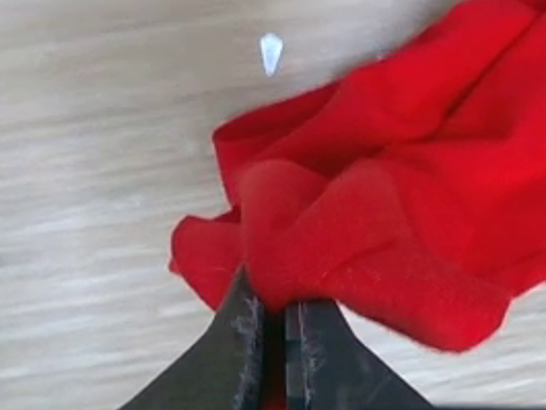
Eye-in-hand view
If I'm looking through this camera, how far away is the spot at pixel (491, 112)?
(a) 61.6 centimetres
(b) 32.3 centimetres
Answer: (b)
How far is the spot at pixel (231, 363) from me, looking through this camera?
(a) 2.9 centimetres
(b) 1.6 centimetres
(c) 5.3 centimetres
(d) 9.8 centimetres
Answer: (d)
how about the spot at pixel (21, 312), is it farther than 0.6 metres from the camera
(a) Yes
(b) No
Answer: (b)
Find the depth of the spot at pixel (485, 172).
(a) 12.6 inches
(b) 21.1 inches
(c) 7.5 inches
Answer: (a)
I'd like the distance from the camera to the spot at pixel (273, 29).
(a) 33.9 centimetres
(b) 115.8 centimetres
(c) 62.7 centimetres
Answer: (a)
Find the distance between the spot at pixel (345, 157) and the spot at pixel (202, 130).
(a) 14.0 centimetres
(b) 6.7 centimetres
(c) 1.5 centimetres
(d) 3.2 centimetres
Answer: (b)
